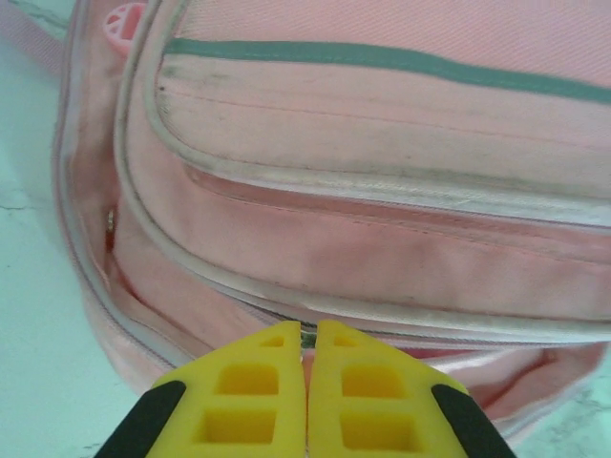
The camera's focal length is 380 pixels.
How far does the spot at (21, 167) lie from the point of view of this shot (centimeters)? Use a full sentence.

The spot at (21, 167) has a depth from the camera of 18.9 centimetres.

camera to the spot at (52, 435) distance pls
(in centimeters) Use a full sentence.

Judging by eye, the spot at (52, 435) is 16.6 centimetres from the camera.

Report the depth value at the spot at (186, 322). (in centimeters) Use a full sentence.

The spot at (186, 322) has a depth from the camera of 14.9 centimetres.

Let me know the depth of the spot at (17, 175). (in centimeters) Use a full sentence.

The depth at the spot at (17, 175) is 18.8 centimetres.

